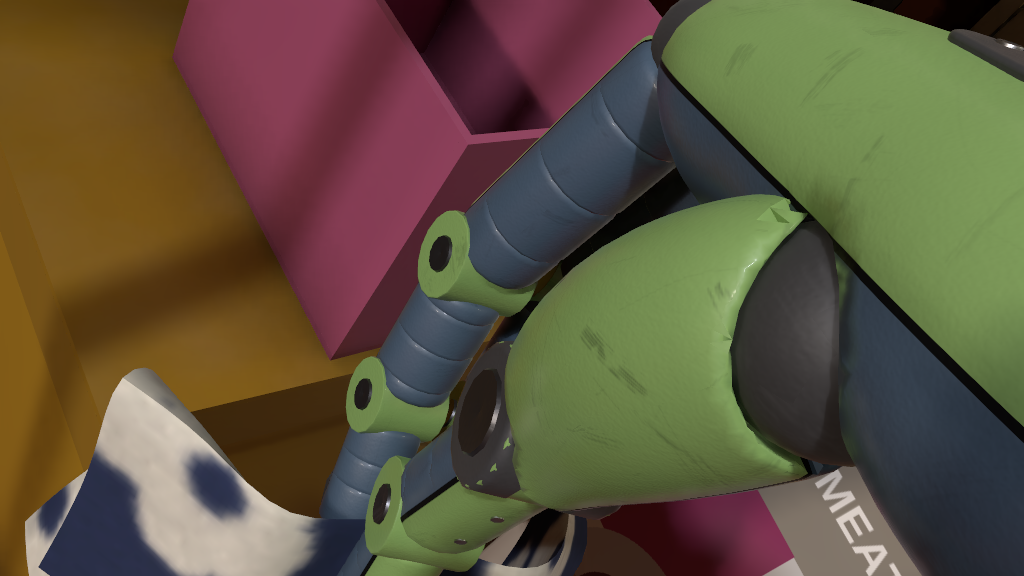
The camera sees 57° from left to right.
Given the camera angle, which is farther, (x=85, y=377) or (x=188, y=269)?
(x=188, y=269)

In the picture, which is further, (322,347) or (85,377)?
(322,347)

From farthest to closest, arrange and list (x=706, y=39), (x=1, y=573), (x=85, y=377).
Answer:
(x=1, y=573)
(x=85, y=377)
(x=706, y=39)

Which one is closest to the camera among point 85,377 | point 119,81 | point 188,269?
point 85,377

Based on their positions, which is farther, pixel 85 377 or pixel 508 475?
pixel 85 377

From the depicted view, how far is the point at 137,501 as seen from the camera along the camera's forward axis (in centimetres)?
17.6

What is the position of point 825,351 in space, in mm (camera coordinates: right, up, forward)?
(25, -5, 77)

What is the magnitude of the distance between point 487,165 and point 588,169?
0.124 meters

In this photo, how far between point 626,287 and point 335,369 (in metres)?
0.238

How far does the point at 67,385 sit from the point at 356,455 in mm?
157

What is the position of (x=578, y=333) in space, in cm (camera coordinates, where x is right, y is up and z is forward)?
(0.7, -0.5, 9.7)

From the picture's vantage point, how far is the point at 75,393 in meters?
0.285

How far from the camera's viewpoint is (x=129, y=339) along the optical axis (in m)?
0.288

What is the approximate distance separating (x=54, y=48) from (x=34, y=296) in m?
0.097

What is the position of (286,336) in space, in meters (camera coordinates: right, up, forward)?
(-0.075, -0.016, 0.316)

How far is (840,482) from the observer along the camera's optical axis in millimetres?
326

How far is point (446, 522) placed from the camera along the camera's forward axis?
0.477 ft

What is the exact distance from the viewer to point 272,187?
0.326 m

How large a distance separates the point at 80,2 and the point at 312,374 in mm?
175

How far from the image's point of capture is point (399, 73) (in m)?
0.262

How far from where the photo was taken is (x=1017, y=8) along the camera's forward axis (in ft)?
3.245

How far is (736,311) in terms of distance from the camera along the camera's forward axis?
0.082 meters

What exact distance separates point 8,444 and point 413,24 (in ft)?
0.794
